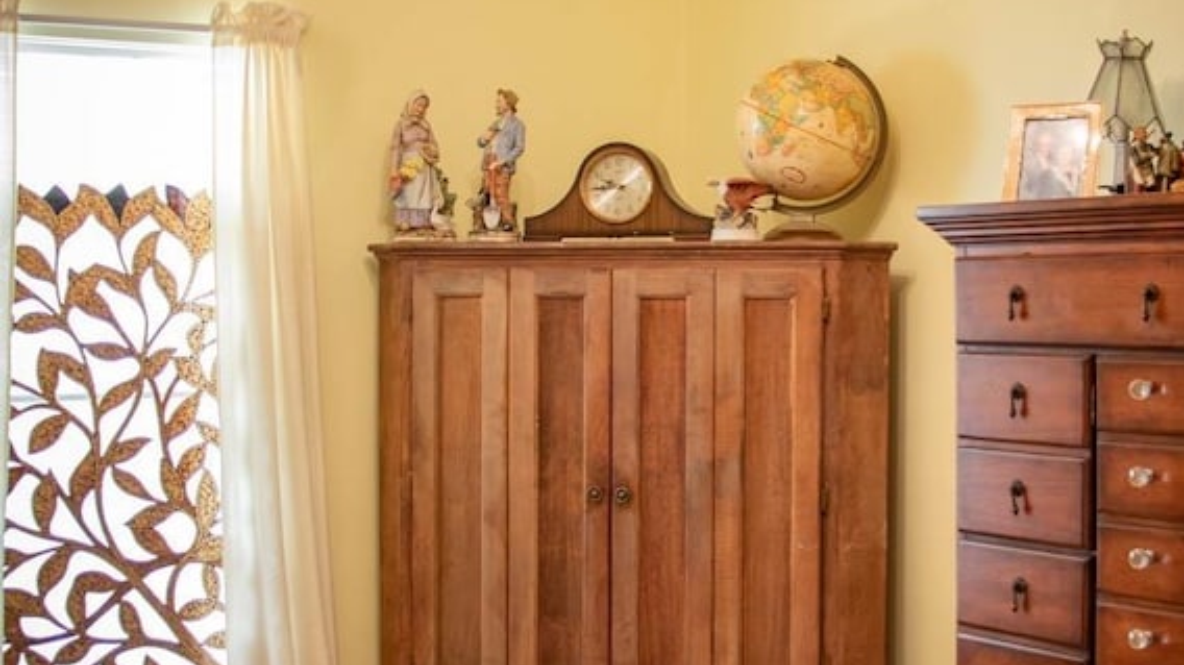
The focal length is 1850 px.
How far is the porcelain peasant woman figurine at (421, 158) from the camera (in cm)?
431.6
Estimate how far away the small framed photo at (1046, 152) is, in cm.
345.3
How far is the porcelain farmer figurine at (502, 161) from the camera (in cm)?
432.4
